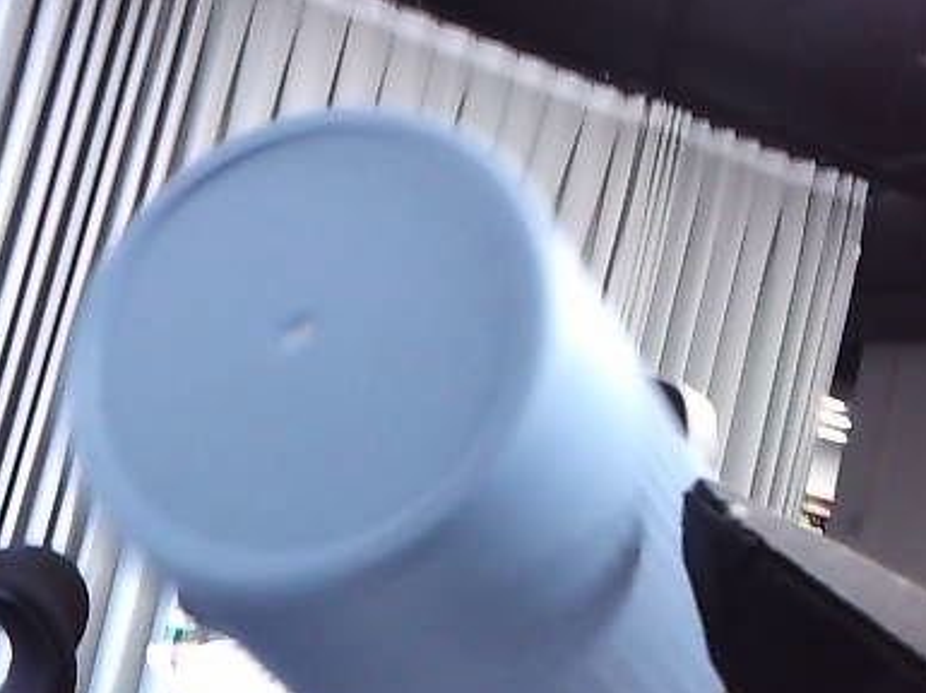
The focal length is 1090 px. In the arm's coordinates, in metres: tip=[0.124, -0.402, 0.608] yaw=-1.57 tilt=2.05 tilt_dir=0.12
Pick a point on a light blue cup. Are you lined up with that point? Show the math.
Light blue cup: at (374, 465)
Where the gripper would land if lowered straight down: (306, 686)
Error right in the picture ≈ 0.002 m
Error up in the picture ≈ -0.020 m (measured parallel to the ground, though from here the point appears above the landing spot)
Picture right, in the arm's axes = (cos(yaw), sin(yaw)) = (cos(-1.57), sin(-1.57)) = (0.001, -1.000)
Picture up, in the arm's axes = (-sin(yaw), cos(yaw)) = (1.000, 0.001)
Move = error right × picture right + error up × picture up = 0.002 × (0.001, -1.000) + (-0.020) × (1.000, 0.001) = (-0.020, -0.002) m
Goal = tip + move = (0.124, -0.402) + (-0.020, -0.002) = (0.104, -0.404) m
Distance to move = √((-0.020)² + (-0.002)²) = 0.02010 m
Lined up (within 0.02 m)? 0.02010 ≥ 0.02, so no
